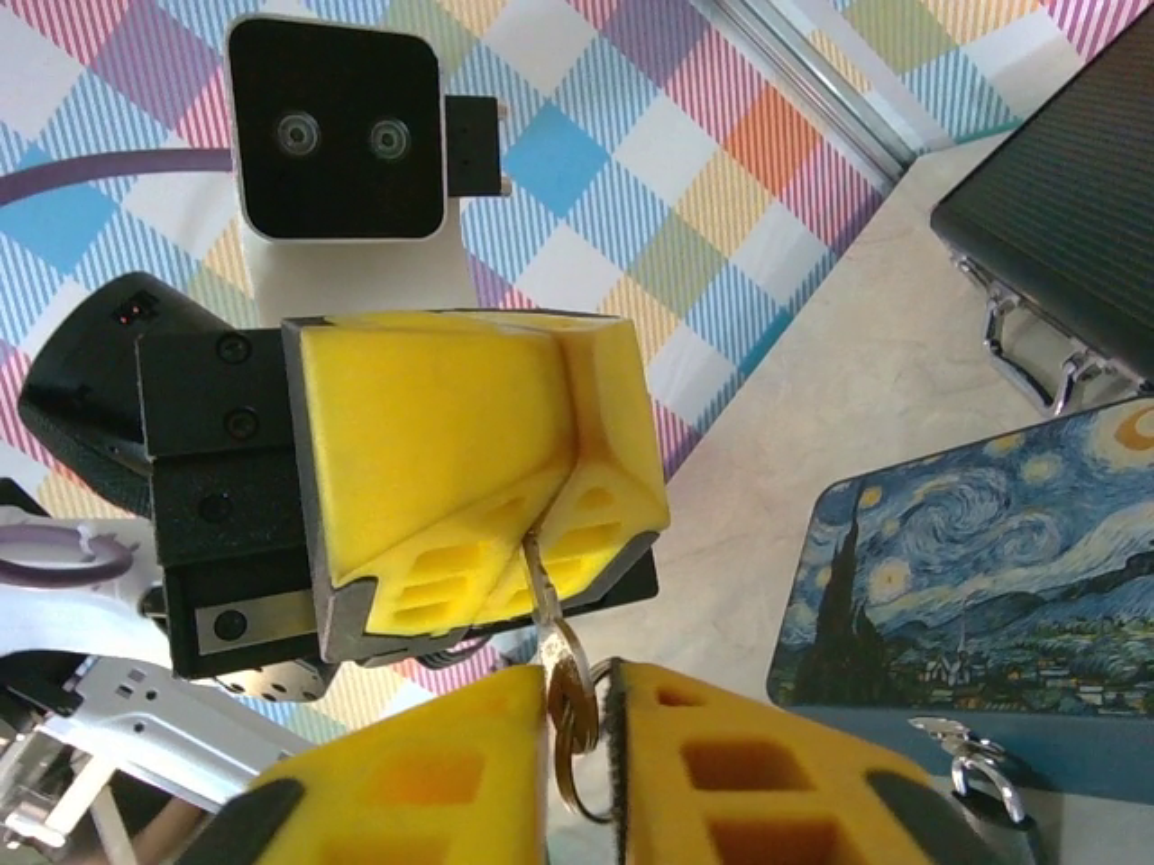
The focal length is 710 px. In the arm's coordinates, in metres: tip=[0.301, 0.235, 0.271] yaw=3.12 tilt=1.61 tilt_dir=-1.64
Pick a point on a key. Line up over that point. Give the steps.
Key: at (570, 694)
Spot straight below the gripper: (579, 701)
Error right in the picture ≈ 0.004 m
Error up in the picture ≈ -0.005 m
Picture right, in the arm's axes = (cos(yaw), sin(yaw)) = (cos(3.12), sin(3.12)) = (-1.000, 0.022)
Picture up, in the arm's axes = (-sin(yaw), cos(yaw)) = (-0.022, -1.000)
Move = error right × picture right + error up × picture up = 0.004 × (-1.000, 0.022) + (-0.005) × (-0.022, -1.000) = (-0.004, 0.005) m
Goal = tip + move = (0.301, 0.235) + (-0.004, 0.005) = (0.297, 0.240) m
Length of the move = √((-0.004)² + 0.005²) = 0.006 m
Lined up before moving (within 0.02 m)? 0.006 < 0.02, so yes
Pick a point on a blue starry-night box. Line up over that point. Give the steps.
Blue starry-night box: at (976, 581)
Spot straight below the gripper: (579, 701)
Error right in the picture ≈ 0.033 m
Error up in the picture ≈ 0.164 m
Picture right, in the arm's axes = (cos(yaw), sin(yaw)) = (cos(3.12), sin(3.12)) = (-1.000, 0.022)
Picture up, in the arm's axes = (-sin(yaw), cos(yaw)) = (-0.022, -1.000)
Move = error right × picture right + error up × picture up = 0.033 × (-1.000, 0.022) + 0.164 × (-0.022, -1.000) = (-0.037, -0.163) m
Goal = tip + move = (0.301, 0.235) + (-0.037, -0.163) = (0.264, 0.072) m
Length of the move = √((-0.037)² + (-0.163)²) = 0.167 m
Lined up before moving (within 0.02 m)? 0.167 ≥ 0.02, so no
